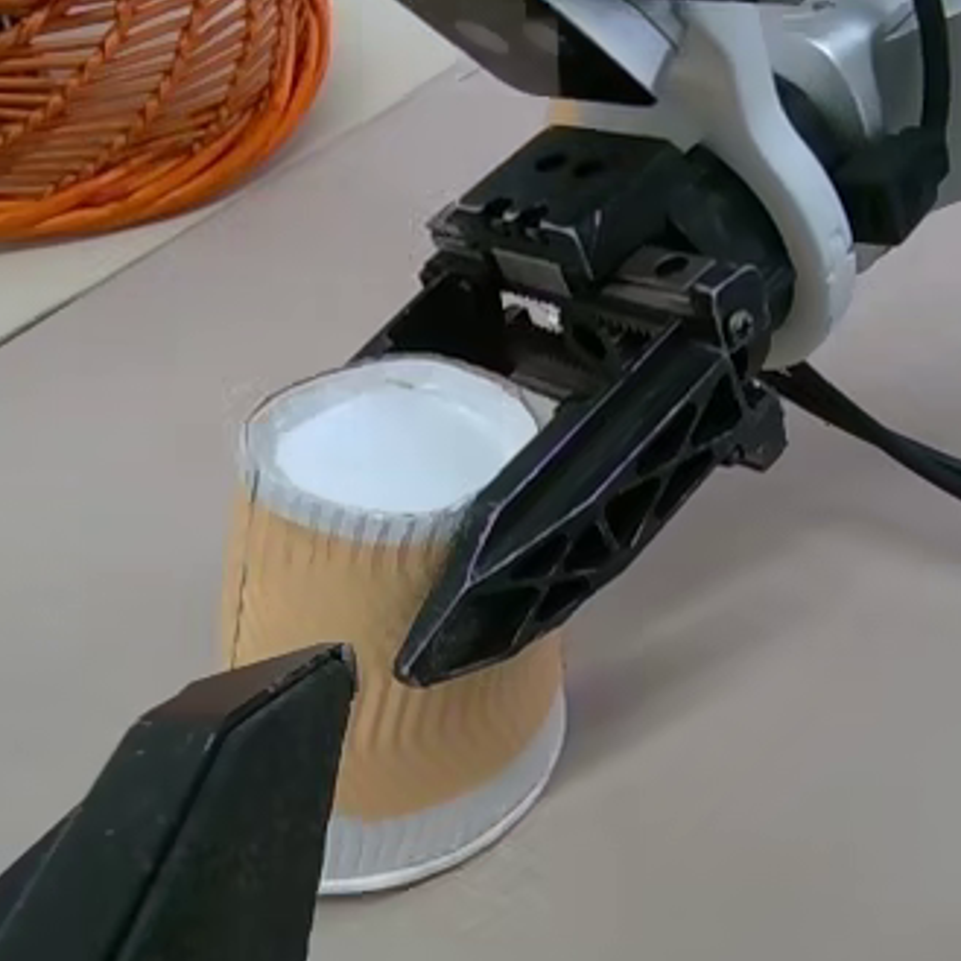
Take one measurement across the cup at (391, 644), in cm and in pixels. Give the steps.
Real span ≈ 9.8 cm
Edge pixels: (359, 370), (420, 881)
Span in pixels = √((420 − 359)² + (881 − 370)²) = 515 px
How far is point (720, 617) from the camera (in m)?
0.287
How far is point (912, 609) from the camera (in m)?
0.294
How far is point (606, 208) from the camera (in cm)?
19.8
